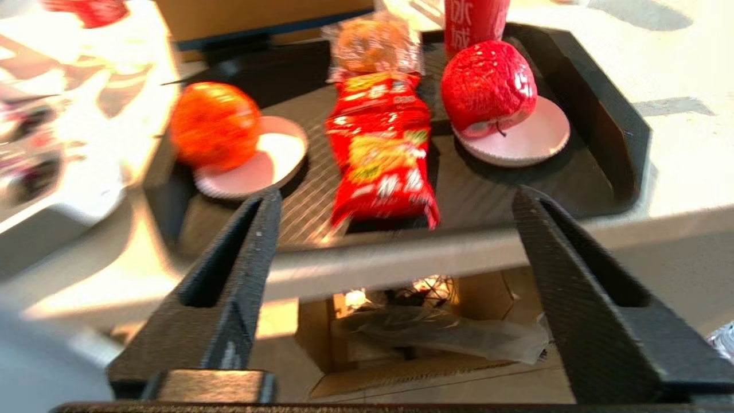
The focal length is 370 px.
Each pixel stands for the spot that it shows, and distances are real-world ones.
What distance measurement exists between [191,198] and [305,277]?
0.485ft

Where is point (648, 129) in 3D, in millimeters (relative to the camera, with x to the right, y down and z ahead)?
(237, -61, 312)

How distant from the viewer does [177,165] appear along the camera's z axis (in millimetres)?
354

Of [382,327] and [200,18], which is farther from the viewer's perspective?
[382,327]

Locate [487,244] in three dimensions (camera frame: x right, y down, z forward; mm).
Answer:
(95, 33, 294)

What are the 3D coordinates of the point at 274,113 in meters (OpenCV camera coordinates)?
(-0.102, -0.099, 0.416)

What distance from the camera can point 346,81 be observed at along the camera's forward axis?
1.198ft

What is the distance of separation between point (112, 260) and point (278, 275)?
16.3cm

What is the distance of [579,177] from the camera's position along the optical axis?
323mm

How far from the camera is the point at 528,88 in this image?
0.293 m

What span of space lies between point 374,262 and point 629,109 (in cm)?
26.0

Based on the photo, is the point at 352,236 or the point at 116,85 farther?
the point at 116,85

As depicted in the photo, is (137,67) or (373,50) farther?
(137,67)

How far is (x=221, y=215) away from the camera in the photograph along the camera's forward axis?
0.346 metres

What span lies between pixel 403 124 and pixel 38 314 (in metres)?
0.338

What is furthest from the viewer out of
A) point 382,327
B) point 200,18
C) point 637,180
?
point 382,327

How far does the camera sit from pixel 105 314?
1.017 ft

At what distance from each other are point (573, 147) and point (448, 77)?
137 millimetres

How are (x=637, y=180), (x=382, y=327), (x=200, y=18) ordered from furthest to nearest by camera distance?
1. (x=382, y=327)
2. (x=200, y=18)
3. (x=637, y=180)

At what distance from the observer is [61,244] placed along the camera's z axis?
327mm

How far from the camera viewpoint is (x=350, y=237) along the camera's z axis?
0.982 ft

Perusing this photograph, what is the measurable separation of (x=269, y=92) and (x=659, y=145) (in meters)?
0.404

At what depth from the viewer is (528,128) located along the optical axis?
0.340 m
